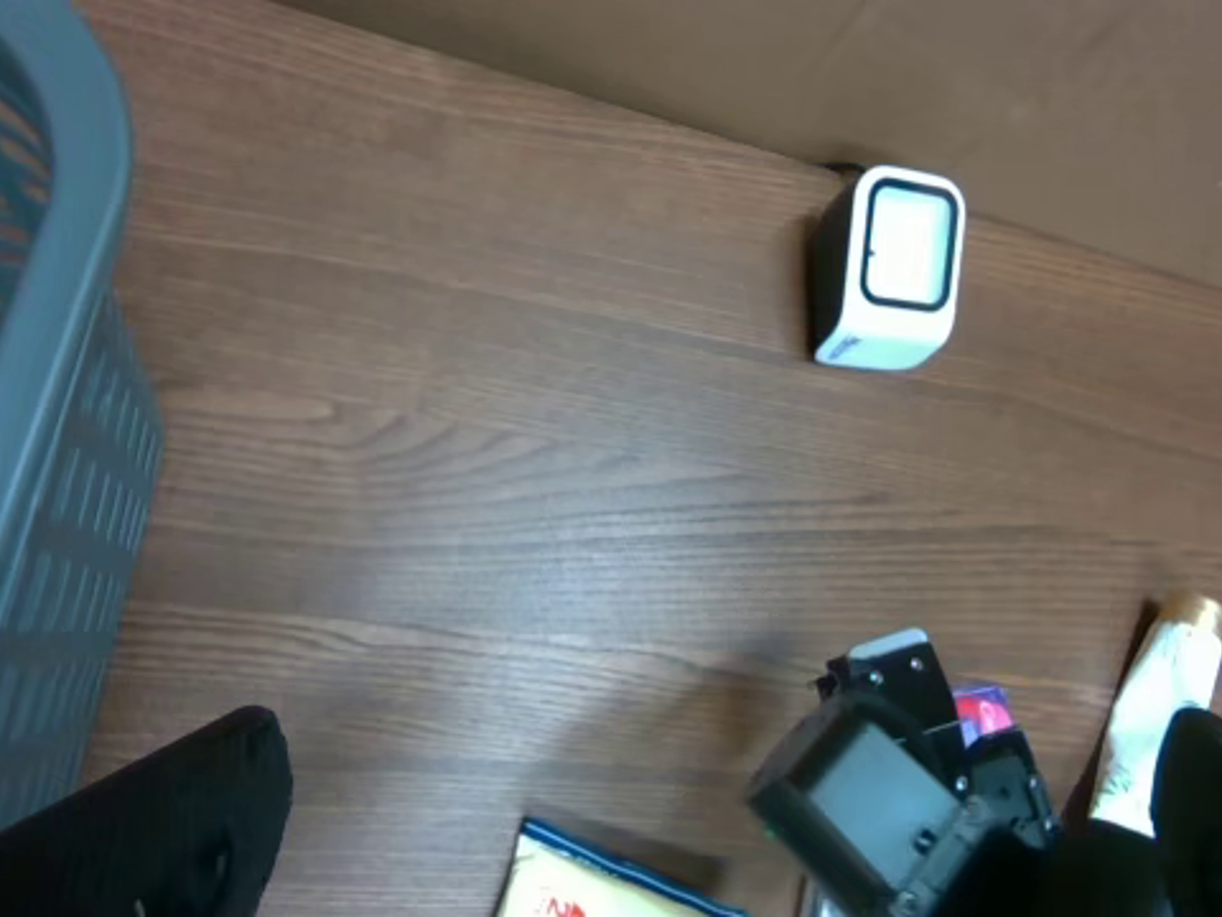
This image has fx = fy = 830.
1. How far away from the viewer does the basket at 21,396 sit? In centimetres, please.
~20.1 centimetres.
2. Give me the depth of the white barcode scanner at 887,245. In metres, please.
~0.555 metres.
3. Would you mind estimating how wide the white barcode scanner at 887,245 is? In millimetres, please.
~103 millimetres.
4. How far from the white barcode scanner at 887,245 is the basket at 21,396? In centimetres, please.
~47.4 centimetres.
